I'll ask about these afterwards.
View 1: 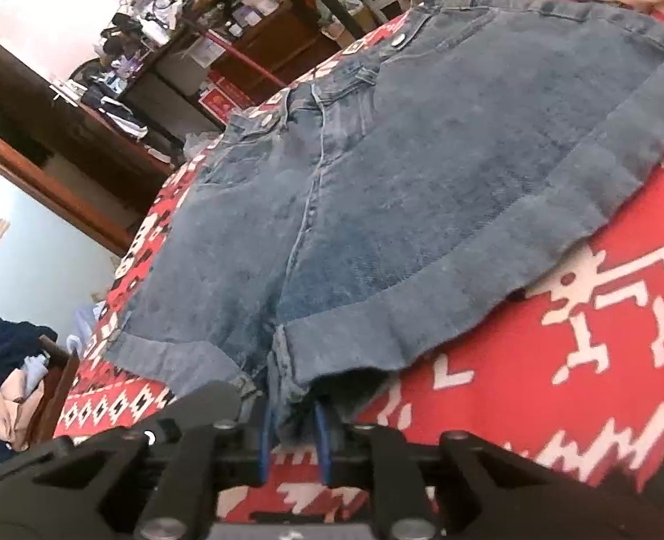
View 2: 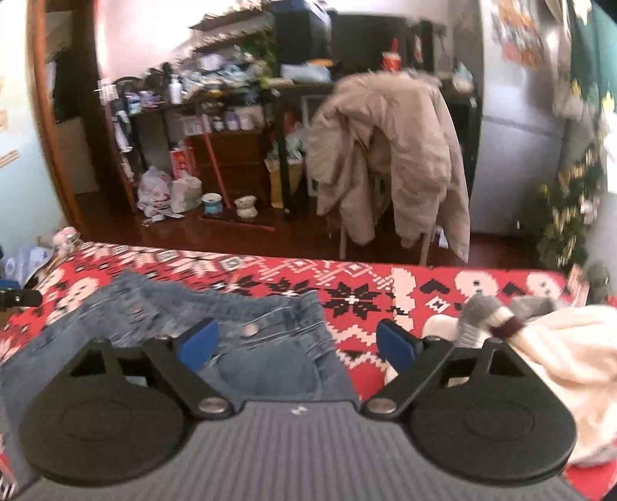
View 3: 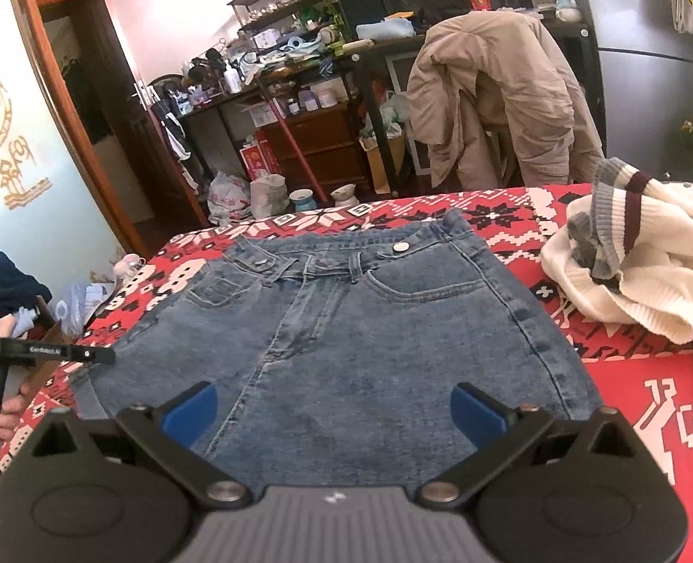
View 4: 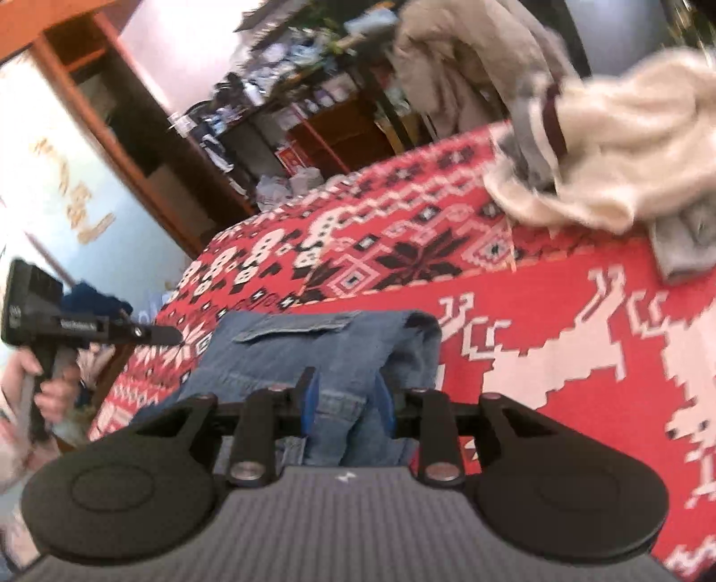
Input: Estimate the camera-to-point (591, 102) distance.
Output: roughly 16.4 cm
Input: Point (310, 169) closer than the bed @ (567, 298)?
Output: no
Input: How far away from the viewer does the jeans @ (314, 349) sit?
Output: roughly 21.9 cm
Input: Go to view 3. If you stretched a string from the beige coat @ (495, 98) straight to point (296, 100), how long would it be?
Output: roughly 112.4 cm
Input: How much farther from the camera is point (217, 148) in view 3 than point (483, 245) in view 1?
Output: 210.9 cm
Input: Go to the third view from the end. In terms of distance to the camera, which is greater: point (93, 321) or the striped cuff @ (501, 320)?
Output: point (93, 321)
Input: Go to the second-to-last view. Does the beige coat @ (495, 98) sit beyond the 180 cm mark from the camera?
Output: no
